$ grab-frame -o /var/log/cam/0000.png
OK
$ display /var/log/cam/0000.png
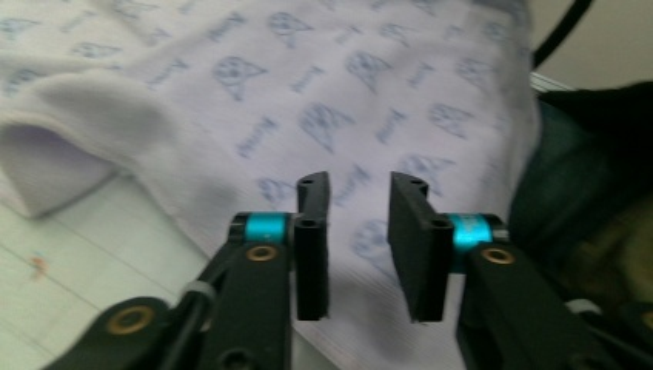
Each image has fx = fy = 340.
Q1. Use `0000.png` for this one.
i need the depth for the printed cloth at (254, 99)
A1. 0.198m

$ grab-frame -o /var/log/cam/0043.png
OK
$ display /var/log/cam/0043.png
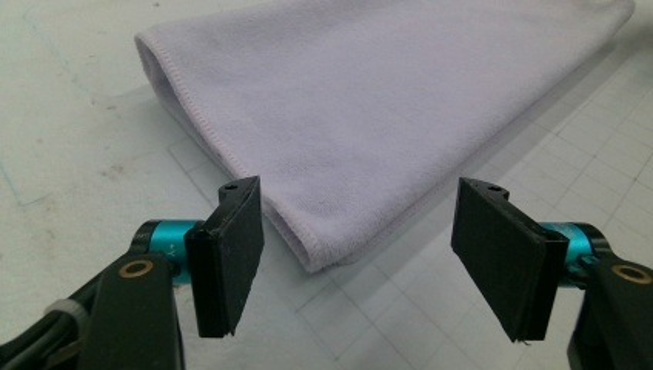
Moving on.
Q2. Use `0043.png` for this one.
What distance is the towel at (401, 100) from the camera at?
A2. 0.205m

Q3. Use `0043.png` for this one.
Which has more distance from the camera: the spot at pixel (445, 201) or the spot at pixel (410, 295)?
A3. the spot at pixel (445, 201)

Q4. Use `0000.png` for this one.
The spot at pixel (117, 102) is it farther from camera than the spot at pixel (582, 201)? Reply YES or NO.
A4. NO

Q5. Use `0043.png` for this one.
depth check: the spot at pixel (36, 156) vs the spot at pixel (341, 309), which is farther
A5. the spot at pixel (36, 156)

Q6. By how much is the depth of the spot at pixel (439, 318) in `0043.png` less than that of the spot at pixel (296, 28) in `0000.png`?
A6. 0.096m

